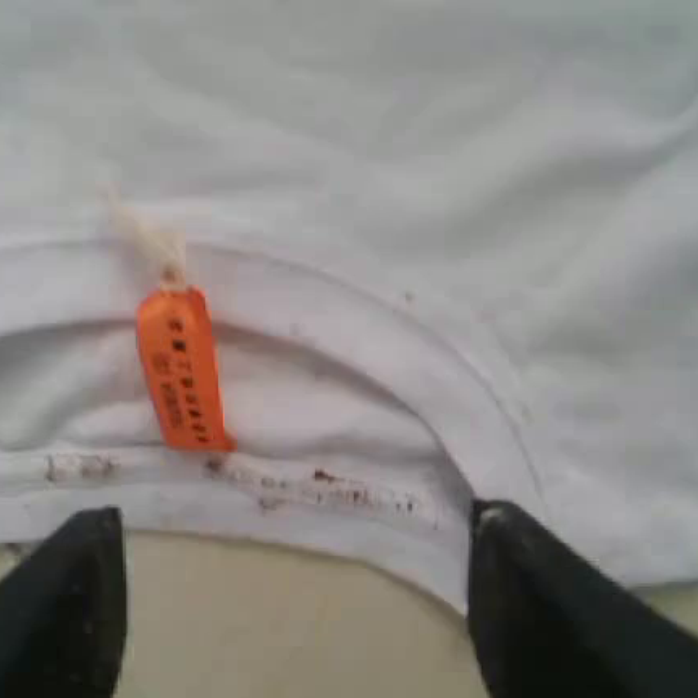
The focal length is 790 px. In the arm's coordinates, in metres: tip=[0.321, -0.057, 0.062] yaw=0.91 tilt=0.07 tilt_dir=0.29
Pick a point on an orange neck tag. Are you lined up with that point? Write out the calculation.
Orange neck tag: at (186, 370)
Going straight down, the gripper lands at: (275, 355)
Error right in the picture ~ -0.020 m
Error up in the picture ~ 0.003 m
Picture right, in the arm's axes = (cos(yaw), sin(yaw)) = (cos(0.91), sin(0.91)) = (0.614, 0.790)
Picture up, in the arm's axes = (-sin(yaw), cos(yaw)) = (-0.790, 0.614)
Move = error right * picture right + error up * picture up = -0.020 * (0.614, 0.790) + 0.003 * (-0.790, 0.614) = (-0.015, -0.014) m
Target = tip + move = (0.321, -0.057) + (-0.015, -0.014) = (0.306, -0.071) m
Distance to move = sqrt((-0.015)**2 + (-0.014)**2) = 0.021 m
Lined up (within 0.02 m)? 0.021 >= 0.02, so no
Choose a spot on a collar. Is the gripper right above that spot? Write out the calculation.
Collar: at (257, 483)
Going straight down, the gripper lands at: (275, 355)
Error right in the picture ~ -0.005 m
Error up in the picture ~ -0.034 m
Picture right, in the arm's axes = (cos(yaw), sin(yaw)) = (cos(0.91), sin(0.91)) = (0.614, 0.790)
Picture up, in the arm's axes = (-sin(yaw), cos(yaw)) = (-0.790, 0.614)
Move = error right * picture right + error up * picture up = -0.005 * (0.614, 0.790) + (-0.034) * (-0.790, 0.614) = (0.024, -0.025) m
Target = tip + move = (0.321, -0.057) + (0.024, -0.025) = (0.345, -0.082) m
Distance to move = sqrt(0.024**2 + (-0.025)**2) = 0.035 m
Lined up (within 0.02 m)? 0.035 >= 0.02, so no
